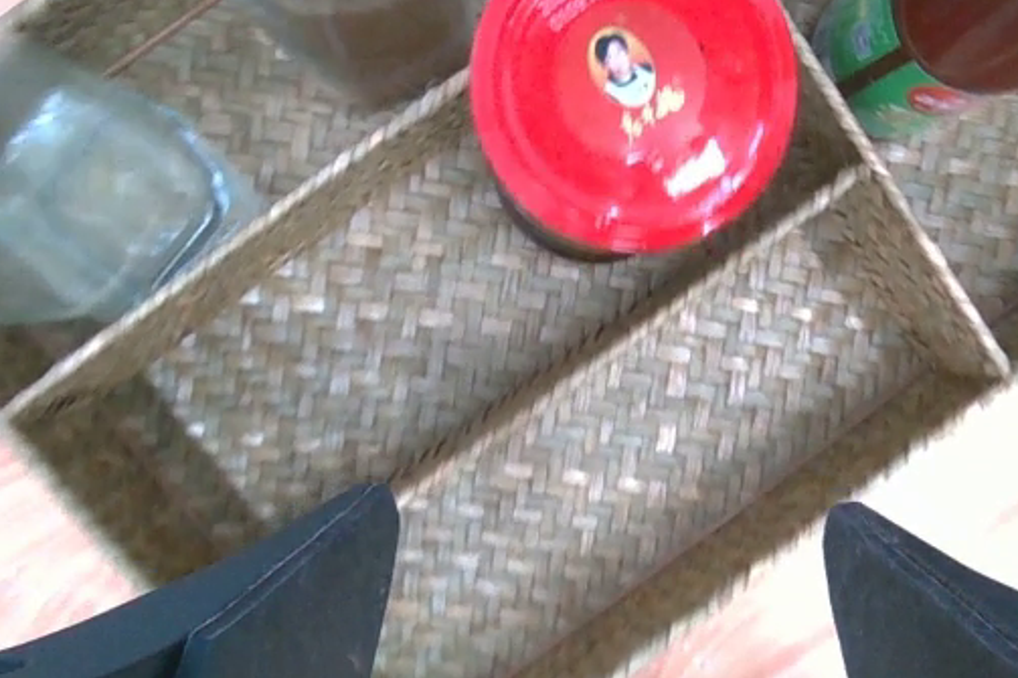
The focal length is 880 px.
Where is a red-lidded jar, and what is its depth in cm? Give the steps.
Pixel: (634, 61)
Edges: (474, 103), (797, 61)
Apparent size = √((797 - 474)² + (103 - 61)²) = 326 px
True size ≈ 6.5 cm
Distance = focal length · true size / apparent size = 880 · 6.5 / 326 = 17.5 cm
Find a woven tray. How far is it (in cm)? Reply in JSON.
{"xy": [591, 409], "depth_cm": 31.8}
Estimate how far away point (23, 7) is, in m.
0.23
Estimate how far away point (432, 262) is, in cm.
30.5
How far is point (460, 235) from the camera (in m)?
0.30
